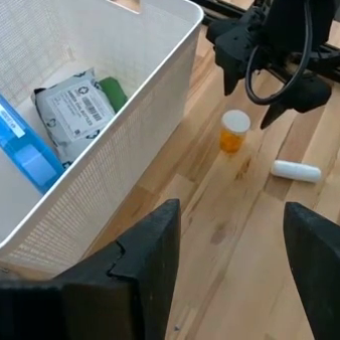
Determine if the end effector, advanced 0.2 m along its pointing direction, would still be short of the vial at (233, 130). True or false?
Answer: true
